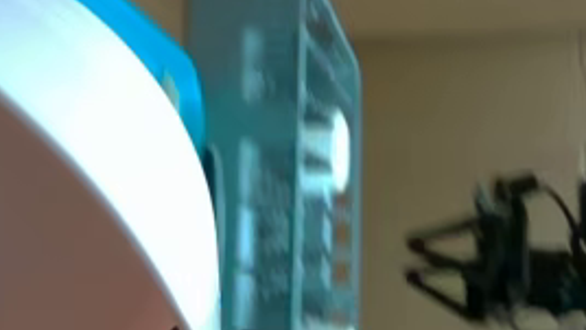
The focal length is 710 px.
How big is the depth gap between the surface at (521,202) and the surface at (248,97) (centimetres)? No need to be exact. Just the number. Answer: 10
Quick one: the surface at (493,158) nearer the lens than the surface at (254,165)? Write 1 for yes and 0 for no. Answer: 0
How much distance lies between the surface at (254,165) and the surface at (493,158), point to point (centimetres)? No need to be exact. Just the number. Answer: 75
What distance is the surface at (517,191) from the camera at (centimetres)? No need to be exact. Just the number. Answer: 72
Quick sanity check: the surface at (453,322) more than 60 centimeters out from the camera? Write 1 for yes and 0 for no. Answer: 1
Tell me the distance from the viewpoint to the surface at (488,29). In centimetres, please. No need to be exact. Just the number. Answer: 124
